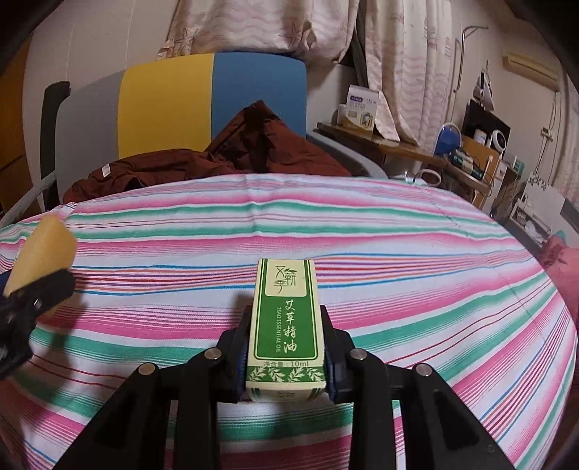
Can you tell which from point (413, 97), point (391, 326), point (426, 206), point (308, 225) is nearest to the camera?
point (391, 326)

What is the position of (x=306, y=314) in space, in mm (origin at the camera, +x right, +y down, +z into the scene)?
(10, 27, 94)

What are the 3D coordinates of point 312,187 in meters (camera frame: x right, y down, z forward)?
(0.041, -0.096, 0.316)

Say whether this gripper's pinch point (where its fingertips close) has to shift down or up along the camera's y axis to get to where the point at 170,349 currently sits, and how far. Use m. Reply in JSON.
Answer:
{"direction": "down", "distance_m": 0.024}

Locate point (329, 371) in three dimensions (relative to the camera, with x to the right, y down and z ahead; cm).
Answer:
(1.7, 4.4, 7.3)

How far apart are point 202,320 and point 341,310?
9.9 centimetres

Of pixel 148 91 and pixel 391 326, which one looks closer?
pixel 391 326

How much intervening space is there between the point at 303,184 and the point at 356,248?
14.9 cm

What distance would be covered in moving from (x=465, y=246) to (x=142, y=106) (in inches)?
39.42

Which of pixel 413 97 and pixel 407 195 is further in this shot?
pixel 413 97

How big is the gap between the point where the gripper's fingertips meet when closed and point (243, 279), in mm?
56

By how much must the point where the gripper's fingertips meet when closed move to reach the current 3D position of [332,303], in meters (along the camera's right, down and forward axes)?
(0.035, 0.001, 0.032)

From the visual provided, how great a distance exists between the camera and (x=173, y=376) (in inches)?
2.58

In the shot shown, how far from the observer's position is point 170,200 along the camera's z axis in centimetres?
25.7

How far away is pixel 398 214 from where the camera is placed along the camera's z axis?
28.7 centimetres

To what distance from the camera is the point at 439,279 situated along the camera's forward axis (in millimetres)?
189

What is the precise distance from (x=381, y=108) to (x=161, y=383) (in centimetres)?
121.9

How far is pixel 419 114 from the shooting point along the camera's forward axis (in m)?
0.977

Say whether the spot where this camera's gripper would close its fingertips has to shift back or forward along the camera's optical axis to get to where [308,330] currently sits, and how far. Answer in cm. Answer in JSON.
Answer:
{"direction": "back", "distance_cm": 4.1}

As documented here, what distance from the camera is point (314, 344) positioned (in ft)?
0.274

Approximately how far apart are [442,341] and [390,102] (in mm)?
1199

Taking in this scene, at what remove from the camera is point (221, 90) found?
63.1 cm

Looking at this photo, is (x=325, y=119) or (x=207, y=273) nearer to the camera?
(x=207, y=273)

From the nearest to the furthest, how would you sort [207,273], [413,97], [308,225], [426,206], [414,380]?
[414,380], [207,273], [308,225], [426,206], [413,97]

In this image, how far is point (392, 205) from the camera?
0.308 m

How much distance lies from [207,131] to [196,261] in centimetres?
71.3

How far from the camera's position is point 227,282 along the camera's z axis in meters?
0.168
